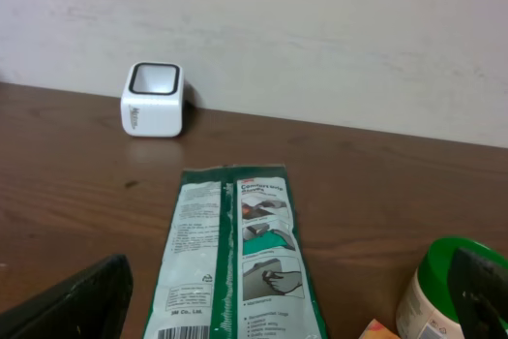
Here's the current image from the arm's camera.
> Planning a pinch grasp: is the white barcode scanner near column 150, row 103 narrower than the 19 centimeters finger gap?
Yes.
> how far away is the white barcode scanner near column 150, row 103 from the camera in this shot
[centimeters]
47.3 centimeters.
